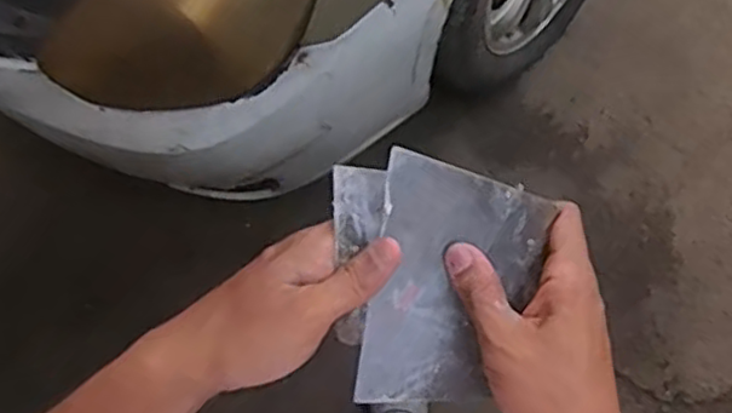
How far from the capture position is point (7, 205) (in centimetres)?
193.2

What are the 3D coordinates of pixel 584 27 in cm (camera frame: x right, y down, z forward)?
(46.0, -37.3, 159.8)

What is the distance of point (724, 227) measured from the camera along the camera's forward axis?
1433mm

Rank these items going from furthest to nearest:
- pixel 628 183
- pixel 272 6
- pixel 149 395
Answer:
pixel 628 183, pixel 272 6, pixel 149 395

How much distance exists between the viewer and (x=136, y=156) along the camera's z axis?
4.172ft

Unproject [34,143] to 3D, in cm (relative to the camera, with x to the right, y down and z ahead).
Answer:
(-74.7, -13.7, 191.3)

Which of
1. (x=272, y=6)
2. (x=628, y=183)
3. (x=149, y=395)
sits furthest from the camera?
(x=628, y=183)

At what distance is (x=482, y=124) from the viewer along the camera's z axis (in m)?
1.656

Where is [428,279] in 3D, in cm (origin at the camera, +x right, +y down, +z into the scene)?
(3.7, 4.2, 44.1)

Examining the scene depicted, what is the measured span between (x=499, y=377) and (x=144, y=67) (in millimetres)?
875

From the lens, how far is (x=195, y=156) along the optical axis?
1222 mm

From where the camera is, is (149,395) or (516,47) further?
(516,47)

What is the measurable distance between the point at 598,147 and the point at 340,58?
0.657m

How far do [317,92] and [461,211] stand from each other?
750mm

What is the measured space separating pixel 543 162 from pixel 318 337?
49.79 inches

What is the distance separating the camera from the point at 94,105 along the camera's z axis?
122.4 cm

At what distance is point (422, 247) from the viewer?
44.1cm

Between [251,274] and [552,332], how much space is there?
0.161 metres

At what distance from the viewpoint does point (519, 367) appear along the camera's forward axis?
0.387m

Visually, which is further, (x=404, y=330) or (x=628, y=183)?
(x=628, y=183)

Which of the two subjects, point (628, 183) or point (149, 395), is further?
point (628, 183)

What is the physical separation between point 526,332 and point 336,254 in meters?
0.110

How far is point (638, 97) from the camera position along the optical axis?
4.998 feet
